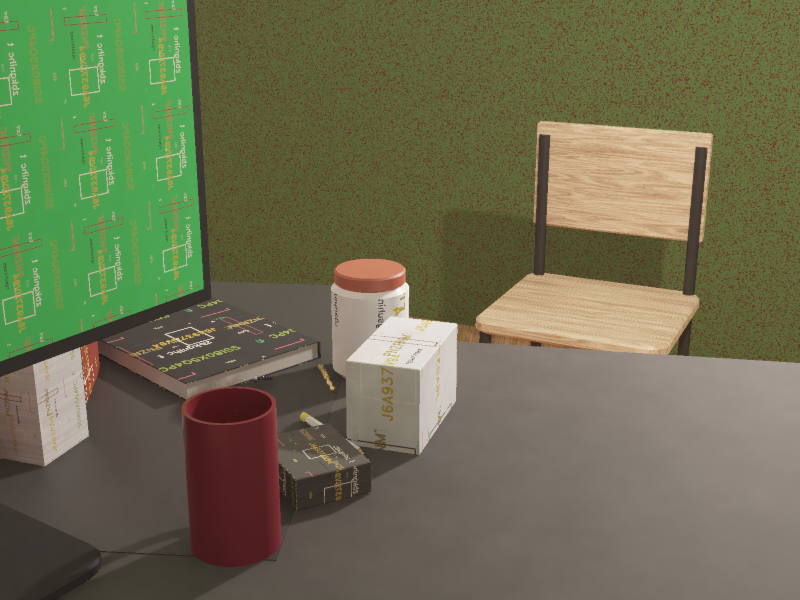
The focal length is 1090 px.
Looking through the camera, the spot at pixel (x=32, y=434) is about 93.1 cm away.
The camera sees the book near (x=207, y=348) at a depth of 114.9 cm.
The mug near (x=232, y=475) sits 76.8 cm from the camera.
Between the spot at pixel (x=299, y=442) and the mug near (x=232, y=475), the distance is 15.6 cm.
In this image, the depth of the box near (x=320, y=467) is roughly 87.7 cm.
